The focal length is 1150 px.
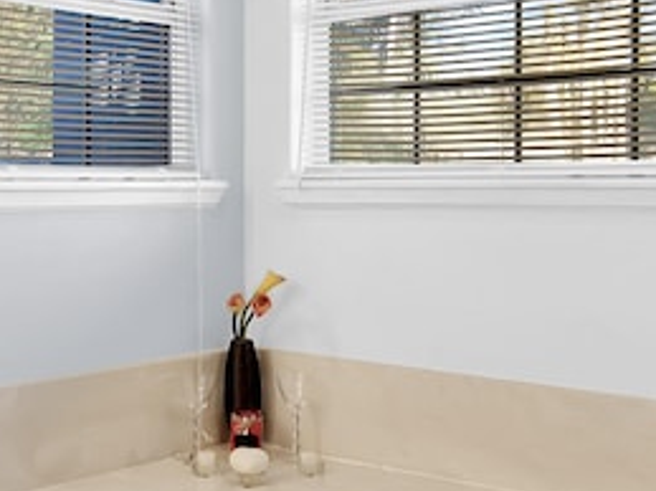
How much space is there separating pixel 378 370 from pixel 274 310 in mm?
366

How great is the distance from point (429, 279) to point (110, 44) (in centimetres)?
99

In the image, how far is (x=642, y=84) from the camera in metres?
2.48

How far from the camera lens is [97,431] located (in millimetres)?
2746

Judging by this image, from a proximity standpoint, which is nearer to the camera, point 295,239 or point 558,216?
point 558,216

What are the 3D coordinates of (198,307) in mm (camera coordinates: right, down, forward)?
(-339, 162, 2998)

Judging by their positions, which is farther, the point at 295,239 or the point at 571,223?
the point at 295,239

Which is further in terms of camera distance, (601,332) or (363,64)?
(363,64)

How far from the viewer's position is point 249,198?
10.1ft

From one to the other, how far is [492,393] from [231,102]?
1.04 m

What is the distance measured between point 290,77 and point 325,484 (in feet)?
3.42

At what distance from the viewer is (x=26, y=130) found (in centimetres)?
265

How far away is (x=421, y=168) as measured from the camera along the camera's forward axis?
9.07 feet

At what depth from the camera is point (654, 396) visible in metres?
2.41

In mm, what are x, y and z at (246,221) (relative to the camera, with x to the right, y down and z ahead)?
(-220, -66, 3097)

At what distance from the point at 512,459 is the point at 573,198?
0.61m

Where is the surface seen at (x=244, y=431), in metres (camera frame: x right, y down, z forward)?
(-0.21, 0.47, 2.90)

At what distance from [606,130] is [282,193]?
0.88 metres

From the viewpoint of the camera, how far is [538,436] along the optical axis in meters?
2.58

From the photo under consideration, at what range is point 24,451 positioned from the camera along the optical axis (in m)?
2.59

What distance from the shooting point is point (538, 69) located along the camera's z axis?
263cm
